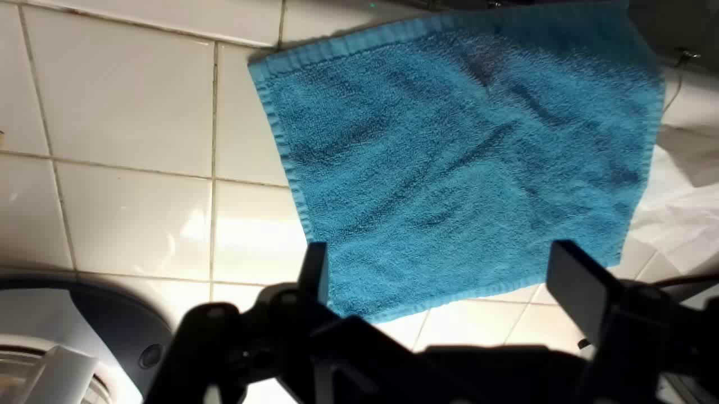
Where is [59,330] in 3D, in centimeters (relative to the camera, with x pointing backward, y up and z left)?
(-33.7, -10.4, 24.7)

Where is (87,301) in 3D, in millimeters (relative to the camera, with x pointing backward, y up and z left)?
(-356, -84, 237)

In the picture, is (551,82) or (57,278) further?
(57,278)

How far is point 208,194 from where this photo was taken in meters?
0.33

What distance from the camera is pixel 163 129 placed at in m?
0.30

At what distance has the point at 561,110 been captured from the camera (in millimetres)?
327

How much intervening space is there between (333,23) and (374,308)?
0.884 ft

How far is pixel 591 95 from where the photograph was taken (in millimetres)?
317

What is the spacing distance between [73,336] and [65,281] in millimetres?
51

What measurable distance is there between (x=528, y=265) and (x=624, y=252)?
10.9 cm

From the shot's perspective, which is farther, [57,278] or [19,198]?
[57,278]

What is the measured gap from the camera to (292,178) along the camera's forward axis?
32.7cm

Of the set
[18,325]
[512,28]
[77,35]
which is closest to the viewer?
[77,35]

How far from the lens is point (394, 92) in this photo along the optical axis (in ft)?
0.98

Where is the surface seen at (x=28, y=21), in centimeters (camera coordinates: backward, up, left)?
(-25.3, 11.2, 20.4)

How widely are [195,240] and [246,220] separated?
50mm

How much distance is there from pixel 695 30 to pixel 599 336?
34.5cm

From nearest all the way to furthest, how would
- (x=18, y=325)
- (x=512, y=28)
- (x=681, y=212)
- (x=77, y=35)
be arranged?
(x=77, y=35) < (x=512, y=28) < (x=18, y=325) < (x=681, y=212)

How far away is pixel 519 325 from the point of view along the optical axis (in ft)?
1.55

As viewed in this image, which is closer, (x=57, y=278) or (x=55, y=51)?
(x=55, y=51)

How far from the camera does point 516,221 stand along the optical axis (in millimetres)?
381

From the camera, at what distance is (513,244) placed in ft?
1.30

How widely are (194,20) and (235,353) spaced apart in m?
0.23
